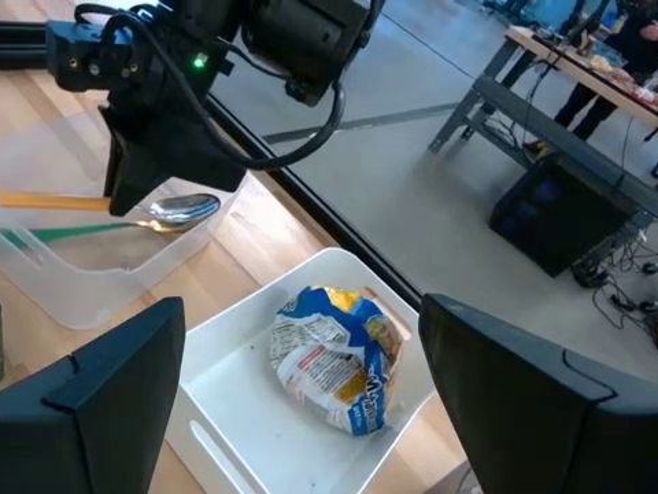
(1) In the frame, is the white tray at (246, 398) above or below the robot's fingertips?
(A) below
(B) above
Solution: A
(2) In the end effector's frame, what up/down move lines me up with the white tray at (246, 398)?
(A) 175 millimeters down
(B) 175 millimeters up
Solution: A
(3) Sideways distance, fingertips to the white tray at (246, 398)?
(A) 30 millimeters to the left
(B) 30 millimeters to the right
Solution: A
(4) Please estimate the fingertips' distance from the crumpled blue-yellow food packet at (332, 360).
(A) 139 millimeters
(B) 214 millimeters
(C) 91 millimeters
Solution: B
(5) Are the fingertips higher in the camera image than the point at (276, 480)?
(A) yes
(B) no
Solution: A
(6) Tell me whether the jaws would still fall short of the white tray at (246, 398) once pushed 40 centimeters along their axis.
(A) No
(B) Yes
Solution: A
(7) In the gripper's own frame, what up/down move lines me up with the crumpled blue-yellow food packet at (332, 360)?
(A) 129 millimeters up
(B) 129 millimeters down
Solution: B
